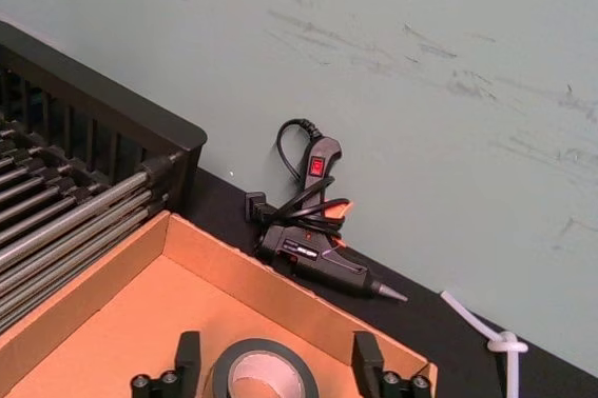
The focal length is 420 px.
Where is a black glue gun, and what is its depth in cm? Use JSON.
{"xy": [301, 230], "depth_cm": 32.1}
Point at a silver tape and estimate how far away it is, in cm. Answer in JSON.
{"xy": [266, 361], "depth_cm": 23.9}
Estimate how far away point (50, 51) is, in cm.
31.6
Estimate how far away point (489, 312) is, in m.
0.348
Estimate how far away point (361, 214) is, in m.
0.355
